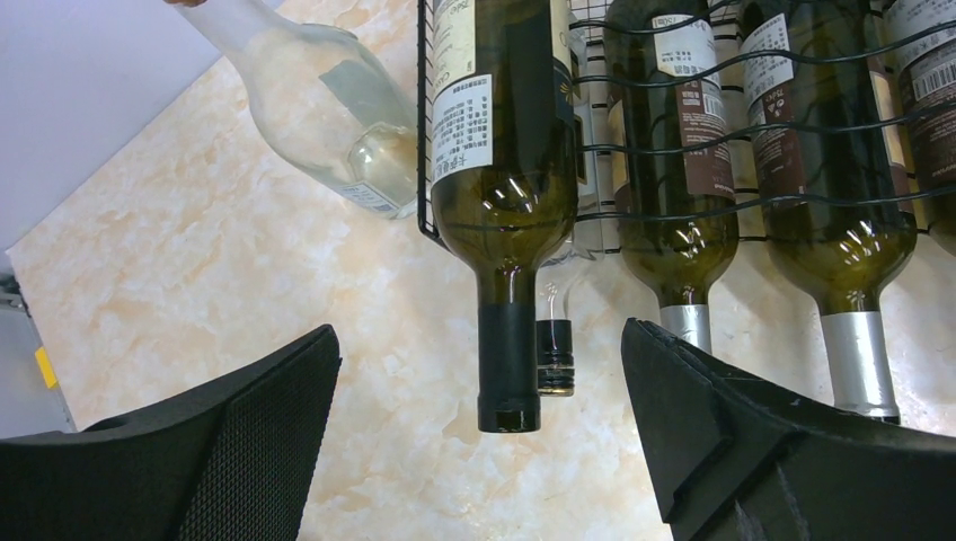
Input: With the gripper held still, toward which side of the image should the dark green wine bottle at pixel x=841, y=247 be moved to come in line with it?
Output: left
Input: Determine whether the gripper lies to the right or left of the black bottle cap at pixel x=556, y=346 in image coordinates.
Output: left
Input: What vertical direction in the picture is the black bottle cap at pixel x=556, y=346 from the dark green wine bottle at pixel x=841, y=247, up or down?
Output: down
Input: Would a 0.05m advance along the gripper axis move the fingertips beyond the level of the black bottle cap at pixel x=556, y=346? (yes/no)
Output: no
